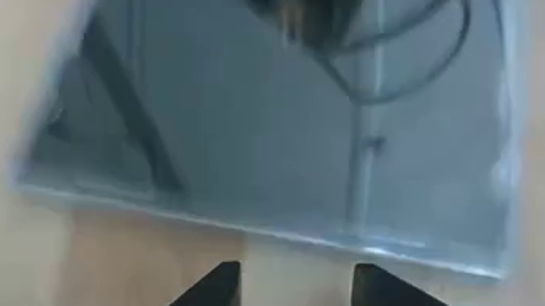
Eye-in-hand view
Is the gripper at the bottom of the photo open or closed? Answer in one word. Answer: Open
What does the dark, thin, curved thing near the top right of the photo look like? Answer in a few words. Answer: a looped cable or cord
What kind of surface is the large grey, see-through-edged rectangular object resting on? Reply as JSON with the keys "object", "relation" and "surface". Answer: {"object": "large grey rectangular object", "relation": "on", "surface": "light wood-look surface"}
What is the distance between the camera and pixel <210, 27>? Tell me briefly. Answer: About 14.3 cm.
